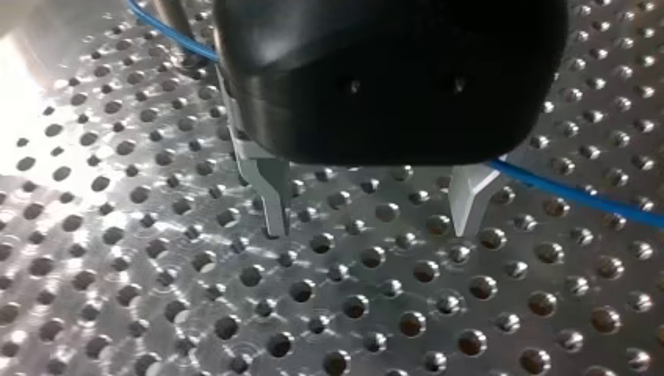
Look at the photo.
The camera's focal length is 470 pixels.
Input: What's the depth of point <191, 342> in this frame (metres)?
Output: 0.165
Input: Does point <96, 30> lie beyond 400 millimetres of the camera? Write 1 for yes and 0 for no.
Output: 0
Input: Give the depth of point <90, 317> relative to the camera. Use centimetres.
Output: 17.3
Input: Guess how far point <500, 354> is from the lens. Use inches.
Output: 6.1
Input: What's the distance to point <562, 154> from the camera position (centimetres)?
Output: 19.6
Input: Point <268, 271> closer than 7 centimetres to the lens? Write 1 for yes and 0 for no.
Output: 0
